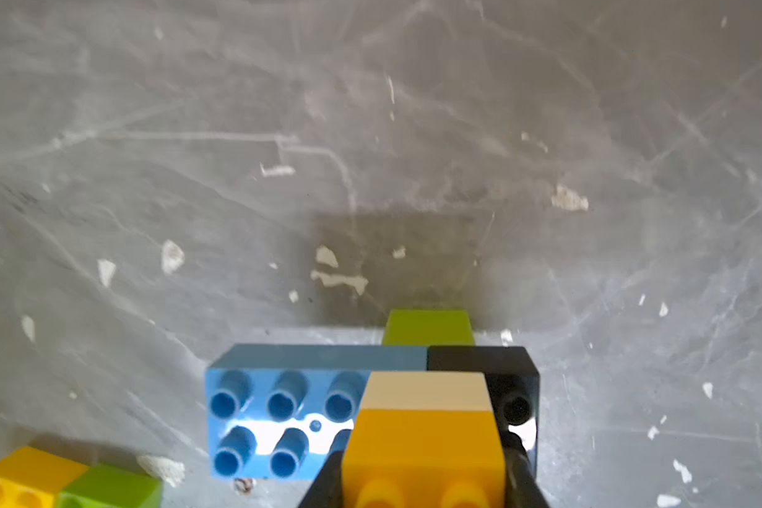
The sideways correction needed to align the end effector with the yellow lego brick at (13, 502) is 0.169 m to the left.
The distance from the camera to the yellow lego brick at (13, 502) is 0.171 m.
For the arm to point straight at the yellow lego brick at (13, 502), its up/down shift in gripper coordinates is 0.081 m down.
